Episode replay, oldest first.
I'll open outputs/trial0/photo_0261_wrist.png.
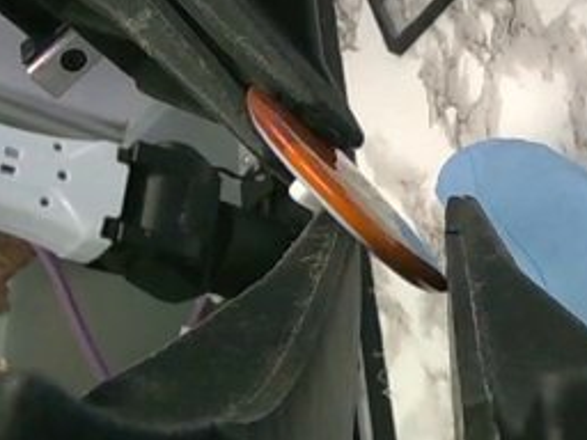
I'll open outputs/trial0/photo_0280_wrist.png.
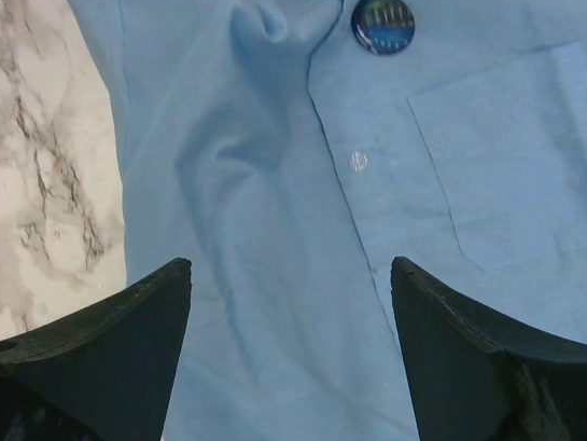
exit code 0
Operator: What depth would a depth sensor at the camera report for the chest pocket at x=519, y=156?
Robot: 10.3 inches
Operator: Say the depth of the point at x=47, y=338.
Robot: 3.3 inches
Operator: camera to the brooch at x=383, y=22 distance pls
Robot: 10.9 inches
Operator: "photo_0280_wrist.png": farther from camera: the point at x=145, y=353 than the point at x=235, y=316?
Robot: No
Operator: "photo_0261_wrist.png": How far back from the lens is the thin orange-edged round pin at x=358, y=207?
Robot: 5.2 inches
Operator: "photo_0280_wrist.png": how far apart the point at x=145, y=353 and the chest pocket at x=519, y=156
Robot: 9.8 inches
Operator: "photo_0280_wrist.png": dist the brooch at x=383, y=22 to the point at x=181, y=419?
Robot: 11.3 inches
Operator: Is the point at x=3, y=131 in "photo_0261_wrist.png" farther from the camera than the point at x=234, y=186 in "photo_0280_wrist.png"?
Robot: Yes
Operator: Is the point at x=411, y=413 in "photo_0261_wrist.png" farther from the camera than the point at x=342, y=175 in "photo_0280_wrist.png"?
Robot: Yes
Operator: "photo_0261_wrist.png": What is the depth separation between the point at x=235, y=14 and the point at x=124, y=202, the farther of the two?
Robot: 16.4 inches
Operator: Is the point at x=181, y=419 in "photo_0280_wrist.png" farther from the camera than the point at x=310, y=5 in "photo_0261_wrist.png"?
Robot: Yes
